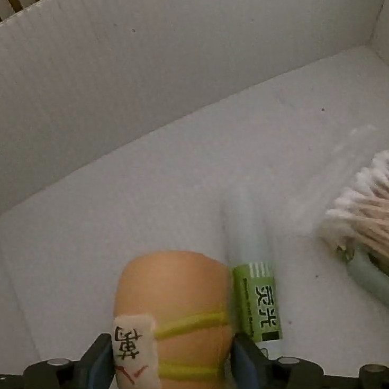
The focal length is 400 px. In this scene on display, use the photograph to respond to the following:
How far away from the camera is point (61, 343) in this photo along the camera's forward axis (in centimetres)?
17.9

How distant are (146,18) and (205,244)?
0.360 feet

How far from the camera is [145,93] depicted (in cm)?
19.4

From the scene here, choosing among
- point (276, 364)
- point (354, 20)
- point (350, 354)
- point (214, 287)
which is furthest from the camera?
point (354, 20)

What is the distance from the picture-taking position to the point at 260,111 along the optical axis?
22.6 centimetres

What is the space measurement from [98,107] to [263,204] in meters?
0.095

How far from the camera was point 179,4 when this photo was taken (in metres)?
0.157

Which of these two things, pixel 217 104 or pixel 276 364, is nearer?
pixel 276 364

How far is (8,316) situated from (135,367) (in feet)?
0.265

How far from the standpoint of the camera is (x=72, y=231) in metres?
0.204

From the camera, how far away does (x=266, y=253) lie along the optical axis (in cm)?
17.7

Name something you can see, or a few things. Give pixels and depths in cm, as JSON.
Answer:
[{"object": "white cardboard box", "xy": [125, 70], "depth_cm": 17.5}, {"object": "green-labelled tube", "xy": [255, 288], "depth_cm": 16.5}, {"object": "orange toy animal", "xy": [173, 319], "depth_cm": 13.1}]

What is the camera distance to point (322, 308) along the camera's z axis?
175mm

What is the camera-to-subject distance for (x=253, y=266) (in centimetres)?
17.1

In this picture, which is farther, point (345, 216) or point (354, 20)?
point (354, 20)

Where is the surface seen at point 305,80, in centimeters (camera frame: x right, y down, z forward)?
(6.9, -7.2, 23.2)

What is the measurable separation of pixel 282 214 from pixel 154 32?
10.7 cm

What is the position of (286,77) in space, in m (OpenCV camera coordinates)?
(0.057, -0.073, 0.234)
